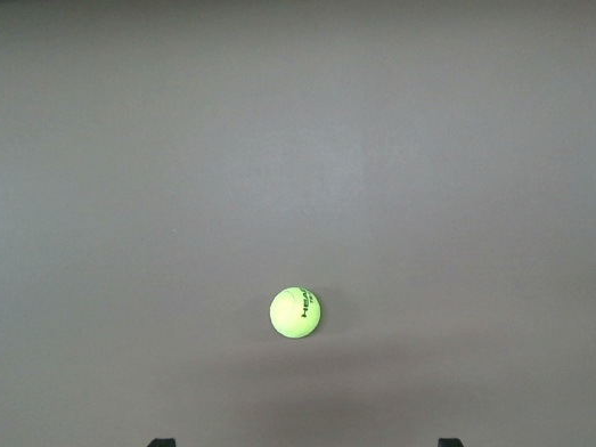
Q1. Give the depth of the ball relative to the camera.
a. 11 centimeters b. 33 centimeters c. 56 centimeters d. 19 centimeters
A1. c.

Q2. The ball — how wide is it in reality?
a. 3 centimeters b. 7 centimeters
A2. b.

